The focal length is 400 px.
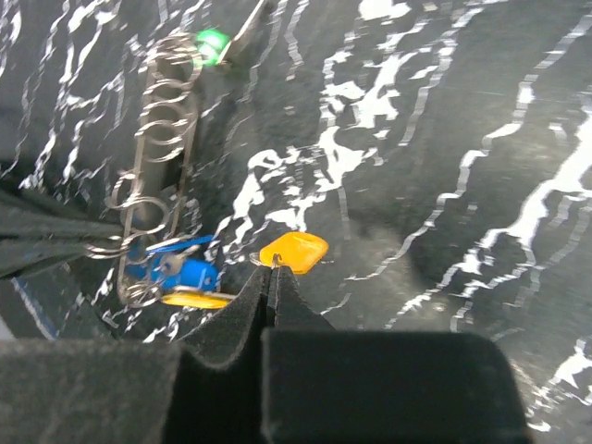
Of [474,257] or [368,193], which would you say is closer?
[474,257]

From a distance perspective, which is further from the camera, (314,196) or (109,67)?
(109,67)

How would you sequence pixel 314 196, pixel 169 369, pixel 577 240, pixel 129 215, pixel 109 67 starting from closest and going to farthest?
pixel 169 369 < pixel 577 240 < pixel 129 215 < pixel 314 196 < pixel 109 67

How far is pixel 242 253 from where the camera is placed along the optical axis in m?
0.271

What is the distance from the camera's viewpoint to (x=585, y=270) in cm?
18.3

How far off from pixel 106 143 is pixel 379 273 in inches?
9.48

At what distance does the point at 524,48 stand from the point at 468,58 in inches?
0.96

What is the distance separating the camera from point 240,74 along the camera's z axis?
25.8cm

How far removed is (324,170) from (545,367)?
15.2 cm

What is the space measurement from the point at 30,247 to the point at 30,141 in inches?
8.96

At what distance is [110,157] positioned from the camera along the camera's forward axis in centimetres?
32.2

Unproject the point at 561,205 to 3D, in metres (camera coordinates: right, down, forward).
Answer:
(0.123, -0.008, 0.185)

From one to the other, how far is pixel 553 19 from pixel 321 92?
0.116 meters

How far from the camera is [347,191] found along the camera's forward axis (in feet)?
0.762

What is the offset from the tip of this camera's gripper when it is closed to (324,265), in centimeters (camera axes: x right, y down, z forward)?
(2.6, 0.7, 9.5)

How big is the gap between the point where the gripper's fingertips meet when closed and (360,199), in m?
0.098

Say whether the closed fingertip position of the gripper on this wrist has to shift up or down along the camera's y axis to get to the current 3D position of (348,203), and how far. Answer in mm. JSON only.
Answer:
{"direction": "up", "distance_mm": 30}

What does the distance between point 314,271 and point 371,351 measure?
215mm

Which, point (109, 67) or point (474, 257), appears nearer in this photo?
point (474, 257)

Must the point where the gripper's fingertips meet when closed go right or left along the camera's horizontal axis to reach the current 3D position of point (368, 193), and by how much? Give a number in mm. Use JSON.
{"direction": "right", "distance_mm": 50}

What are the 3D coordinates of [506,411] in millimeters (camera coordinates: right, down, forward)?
(16, 14, 30)

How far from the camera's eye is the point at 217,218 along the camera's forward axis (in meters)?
0.277

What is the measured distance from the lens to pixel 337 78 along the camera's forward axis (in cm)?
22.9

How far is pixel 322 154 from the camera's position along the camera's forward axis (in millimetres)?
238

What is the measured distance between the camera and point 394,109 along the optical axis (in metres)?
0.216

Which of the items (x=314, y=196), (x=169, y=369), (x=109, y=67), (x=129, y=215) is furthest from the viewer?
(x=109, y=67)

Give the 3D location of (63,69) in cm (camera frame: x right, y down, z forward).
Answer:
(-19.9, -13.0, 34.0)
